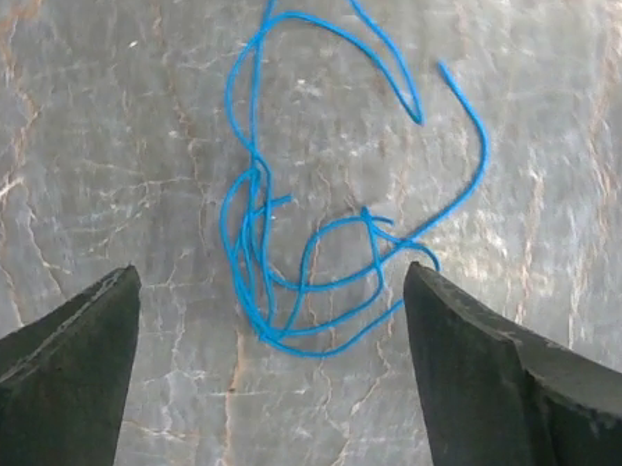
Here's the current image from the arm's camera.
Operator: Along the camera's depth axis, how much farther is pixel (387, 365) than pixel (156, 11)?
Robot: 4.0 cm
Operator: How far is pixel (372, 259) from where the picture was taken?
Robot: 26.4 cm
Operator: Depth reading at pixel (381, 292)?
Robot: 26.8 cm
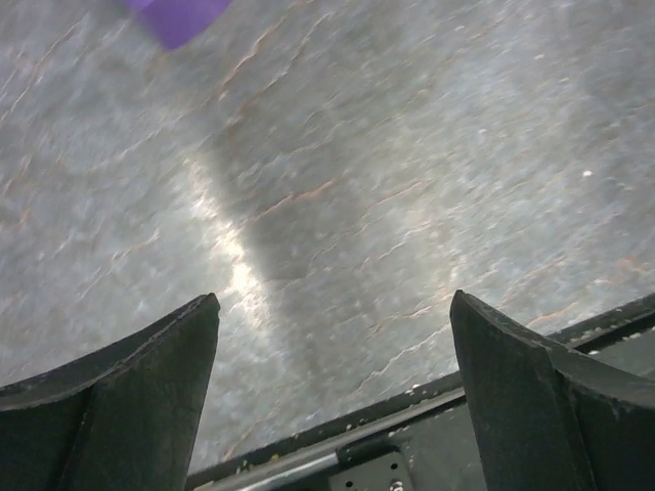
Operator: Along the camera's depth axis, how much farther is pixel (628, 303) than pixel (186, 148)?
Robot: 8.4 cm
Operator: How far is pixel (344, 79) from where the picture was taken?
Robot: 28.9 cm
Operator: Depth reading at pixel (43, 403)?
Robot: 6.3 cm
